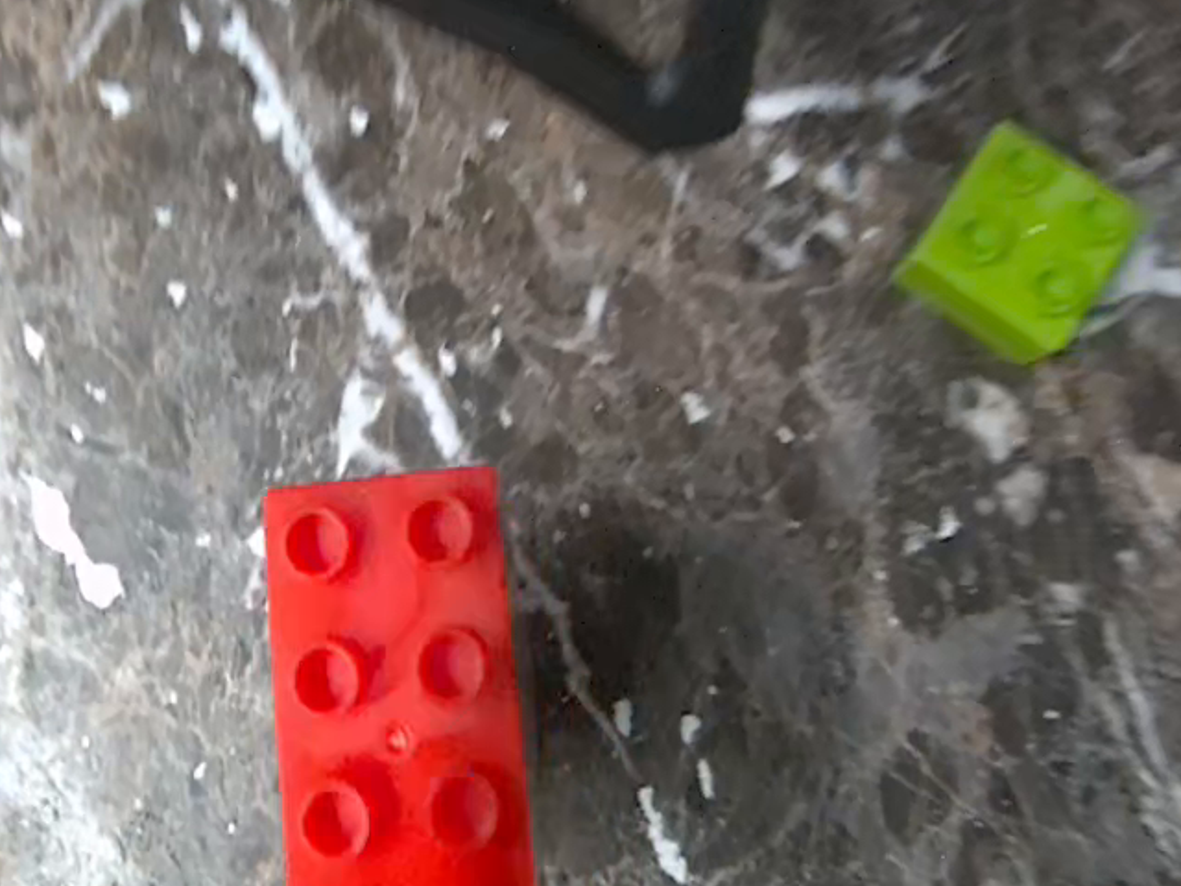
To help someone find the red lego brick near 401,741, should I tell them to look left of the lime brick near 1028,240 in the image? Yes
If the lime brick near 1028,240 were shoved to the right across the picture, would it head toward the middle or the edge? The edge
If something moved straight from the lens to each object at the same pace, which trip, to the lime brick near 1028,240 or the red lego brick near 401,741, would be slower? The lime brick
If you read the image row by row starting at the bottom edge, which of the lime brick near 1028,240 or the red lego brick near 401,741 comes up first? The red lego brick
To look directly at the red lego brick near 401,741, should a person sharing the camera's viewpoint turn right or left? Left
In a Cartesian frame with y pointing up over the image, would subtracting the y of the lime brick near 1028,240 from the y of the red lego brick near 401,741 give a positive or negative number? Negative
